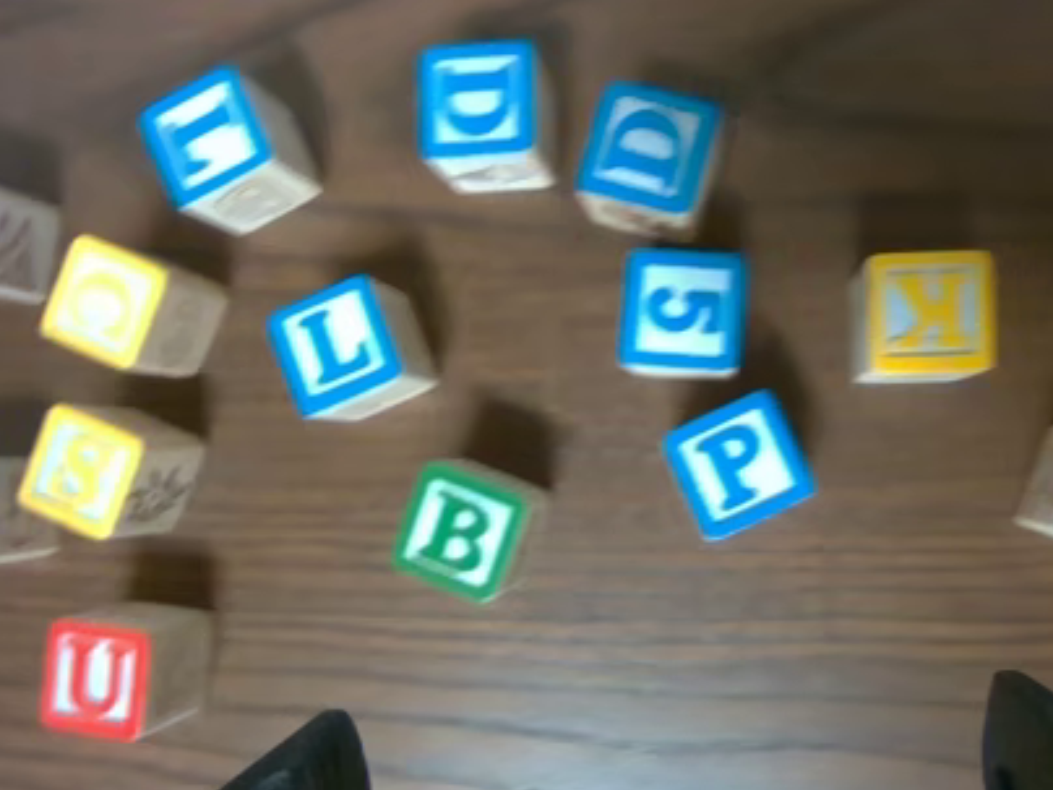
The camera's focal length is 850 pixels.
<question>If the camera had to face the yellow-faced cube seen at x=926, y=329 squarely, which way would it rotate, left or right? Format: JSON</question>
<answer>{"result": "right"}</answer>
<question>Suppose the yellow-faced cube seen at x=926, y=329 gets towed away from the yellow cube seen at x=131, y=314. Which side of the yellow-faced cube seen at x=926, y=329 is at the front, left or right? Format: JSON</question>
<answer>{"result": "right"}</answer>
